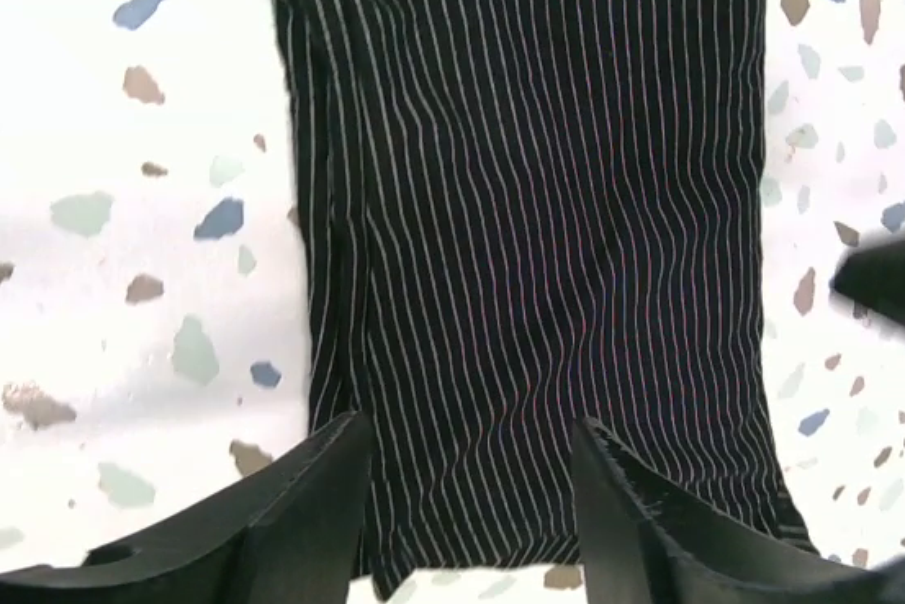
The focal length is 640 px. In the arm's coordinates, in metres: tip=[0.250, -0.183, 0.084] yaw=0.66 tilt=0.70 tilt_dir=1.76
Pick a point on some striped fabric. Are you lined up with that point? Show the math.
Striped fabric: at (529, 102)
Where the gripper would land, going straight down: (401, 352)
Offset right in the image ≈ 0.042 m
Offset up in the image ≈ 0.080 m
Image right, in the arm's axes = (cos(yaw), sin(yaw)) = (cos(0.66), sin(0.66)) = (0.790, 0.613)
Image up, in the arm's axes = (-sin(yaw), cos(yaw)) = (-0.613, 0.790)
Move = offset right × image right + offset up × image up = 0.042 × (0.790, 0.613) + 0.080 × (-0.613, 0.790) = (-0.016, 0.089) m
Goal = tip + move = (0.250, -0.183) + (-0.016, 0.089) = (0.234, -0.094) m
Length of the move = √((-0.016)² + 0.089²) = 0.090 m
Lined up (within 0.02 m)? 0.090 ≥ 0.02, so no
